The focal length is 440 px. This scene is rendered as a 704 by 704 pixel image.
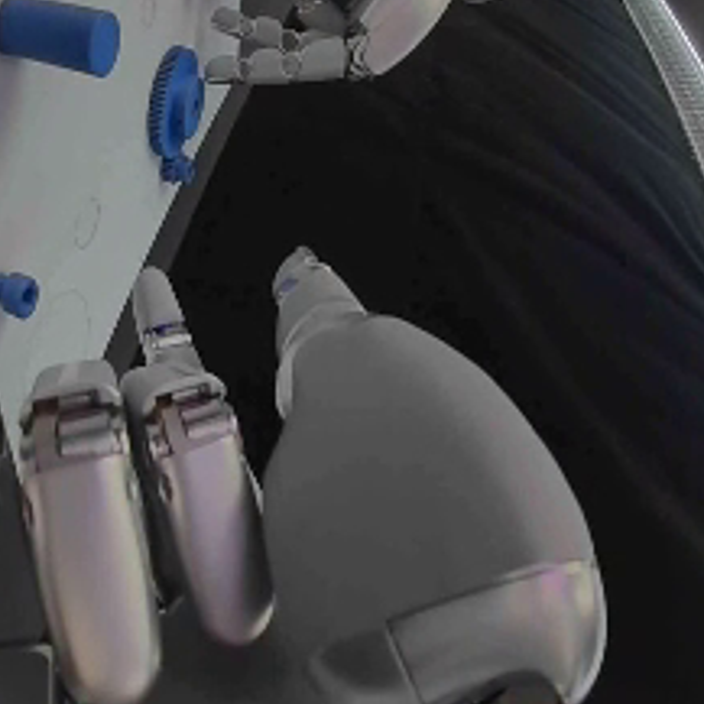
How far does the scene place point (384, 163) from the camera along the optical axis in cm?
98.3

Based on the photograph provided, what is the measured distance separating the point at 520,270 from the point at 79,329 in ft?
3.05

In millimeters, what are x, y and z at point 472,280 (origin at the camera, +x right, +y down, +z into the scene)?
(258, -119, 912)

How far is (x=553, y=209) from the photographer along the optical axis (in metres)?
1.08

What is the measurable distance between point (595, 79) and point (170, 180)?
1.86 meters

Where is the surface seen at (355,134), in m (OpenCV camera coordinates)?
(0.014, -0.417, 0.995)

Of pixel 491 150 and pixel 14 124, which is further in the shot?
pixel 491 150

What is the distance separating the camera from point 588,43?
65.34 inches

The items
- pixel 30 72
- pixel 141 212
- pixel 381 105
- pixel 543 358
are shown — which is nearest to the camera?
pixel 30 72

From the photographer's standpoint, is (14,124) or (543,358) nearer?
(14,124)

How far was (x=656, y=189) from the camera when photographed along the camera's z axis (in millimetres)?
1307

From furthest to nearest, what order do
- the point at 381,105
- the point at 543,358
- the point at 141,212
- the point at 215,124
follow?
the point at 381,105, the point at 543,358, the point at 215,124, the point at 141,212

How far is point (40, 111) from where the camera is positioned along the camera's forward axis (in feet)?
0.43

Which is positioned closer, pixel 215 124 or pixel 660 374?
pixel 215 124

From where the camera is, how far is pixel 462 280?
90.6 cm

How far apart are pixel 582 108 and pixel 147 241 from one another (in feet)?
5.23

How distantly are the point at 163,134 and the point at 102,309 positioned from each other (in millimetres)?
96

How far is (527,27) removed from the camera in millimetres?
1519

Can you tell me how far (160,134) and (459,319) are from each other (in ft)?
2.33

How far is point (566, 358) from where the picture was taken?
2.921ft

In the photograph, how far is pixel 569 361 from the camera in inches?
35.05

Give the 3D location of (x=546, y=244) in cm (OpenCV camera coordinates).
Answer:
(48.6, -20.5, 101.6)

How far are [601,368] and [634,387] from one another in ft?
0.32
